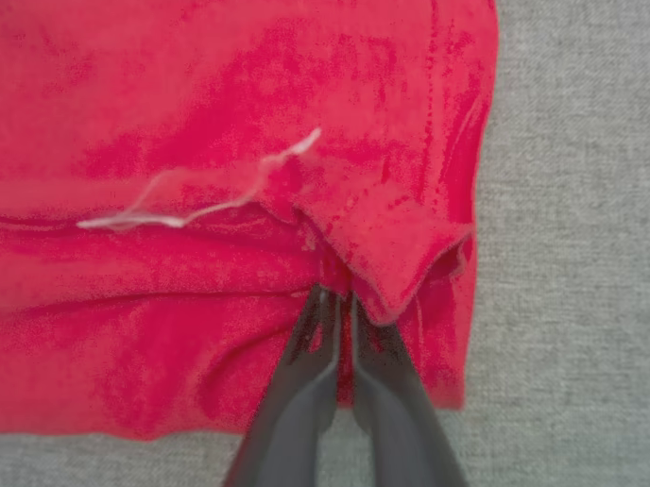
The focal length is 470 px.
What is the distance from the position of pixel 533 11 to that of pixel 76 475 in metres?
0.168

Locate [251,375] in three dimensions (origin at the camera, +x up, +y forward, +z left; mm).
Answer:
(-30, 107, 17)

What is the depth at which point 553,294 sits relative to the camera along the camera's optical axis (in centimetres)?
10.7

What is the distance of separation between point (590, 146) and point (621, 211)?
1.8 centimetres

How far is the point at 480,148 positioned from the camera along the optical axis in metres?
0.114

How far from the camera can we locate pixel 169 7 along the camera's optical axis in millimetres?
133

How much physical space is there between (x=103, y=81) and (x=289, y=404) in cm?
10.5

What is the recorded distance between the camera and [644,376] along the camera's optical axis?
10.1cm

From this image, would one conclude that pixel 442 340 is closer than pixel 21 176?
Yes

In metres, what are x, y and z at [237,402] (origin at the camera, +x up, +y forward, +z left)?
(-0.036, 0.105, 0.020)

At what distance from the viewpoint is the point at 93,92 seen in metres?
0.127

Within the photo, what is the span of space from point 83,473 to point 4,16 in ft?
0.437

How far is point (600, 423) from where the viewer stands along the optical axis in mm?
100

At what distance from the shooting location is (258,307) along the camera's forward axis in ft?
0.361

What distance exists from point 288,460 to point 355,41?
103 mm

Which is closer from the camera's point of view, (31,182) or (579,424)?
(579,424)

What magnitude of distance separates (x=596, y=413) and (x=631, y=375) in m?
0.012

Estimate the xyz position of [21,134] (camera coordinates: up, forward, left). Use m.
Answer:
(0.030, 0.129, 0.085)

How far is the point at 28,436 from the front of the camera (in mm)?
112

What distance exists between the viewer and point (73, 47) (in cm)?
13.1

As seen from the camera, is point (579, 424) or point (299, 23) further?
point (299, 23)
